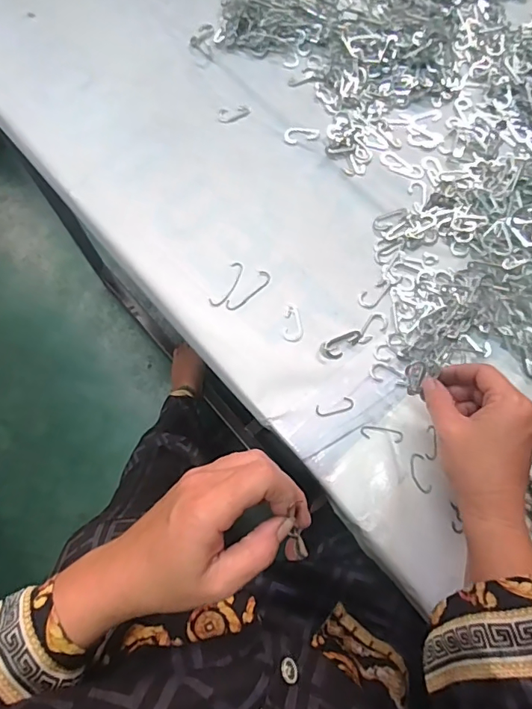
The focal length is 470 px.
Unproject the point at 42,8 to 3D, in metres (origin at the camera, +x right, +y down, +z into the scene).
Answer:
(-0.282, -0.436, 0.580)

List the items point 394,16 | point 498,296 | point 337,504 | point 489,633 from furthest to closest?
1. point 394,16
2. point 498,296
3. point 337,504
4. point 489,633

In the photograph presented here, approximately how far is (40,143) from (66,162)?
4.1 cm

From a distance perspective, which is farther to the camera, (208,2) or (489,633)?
(208,2)

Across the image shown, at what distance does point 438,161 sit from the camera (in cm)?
51.1

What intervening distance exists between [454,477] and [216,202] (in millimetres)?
351

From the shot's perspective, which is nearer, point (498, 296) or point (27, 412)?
point (498, 296)

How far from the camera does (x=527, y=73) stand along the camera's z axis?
0.53 meters

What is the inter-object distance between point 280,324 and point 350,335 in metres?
0.07

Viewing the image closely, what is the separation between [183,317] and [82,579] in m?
0.24

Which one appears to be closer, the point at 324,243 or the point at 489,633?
the point at 489,633

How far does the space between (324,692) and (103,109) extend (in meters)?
0.59

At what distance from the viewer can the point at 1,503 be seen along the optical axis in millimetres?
1147

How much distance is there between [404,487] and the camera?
404 millimetres

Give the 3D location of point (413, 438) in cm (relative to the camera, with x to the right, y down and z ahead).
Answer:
(13.0, 7.4, 41.7)

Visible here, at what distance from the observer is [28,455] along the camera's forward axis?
3.941 feet

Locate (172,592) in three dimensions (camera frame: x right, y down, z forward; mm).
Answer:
(-51, 130, 252)

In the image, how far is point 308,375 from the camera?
0.43 m

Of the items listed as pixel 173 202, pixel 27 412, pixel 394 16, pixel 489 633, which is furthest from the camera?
pixel 27 412

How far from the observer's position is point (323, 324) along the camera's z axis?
1.465ft

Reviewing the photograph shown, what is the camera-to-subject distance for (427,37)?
1.727ft

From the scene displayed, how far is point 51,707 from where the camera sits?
207 mm

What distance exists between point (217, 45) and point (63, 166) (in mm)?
239
